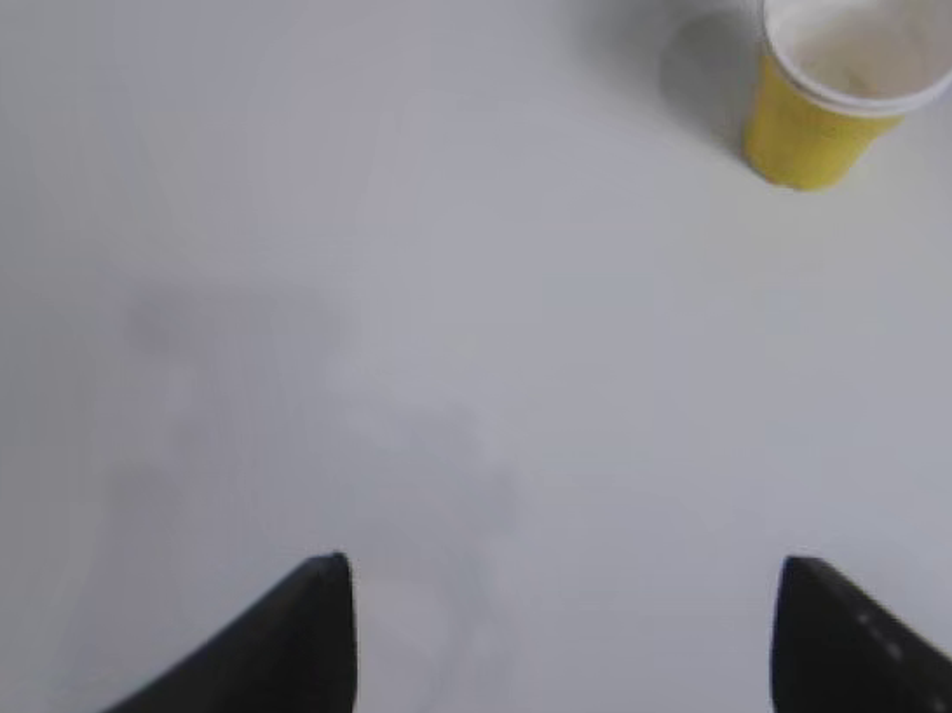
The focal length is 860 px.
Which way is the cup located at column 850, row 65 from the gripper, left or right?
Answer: right
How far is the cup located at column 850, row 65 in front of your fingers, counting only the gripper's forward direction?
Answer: 9.6 inches
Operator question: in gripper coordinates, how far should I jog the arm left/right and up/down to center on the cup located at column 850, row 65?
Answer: right by 4.3 inches, up by 2.9 inches
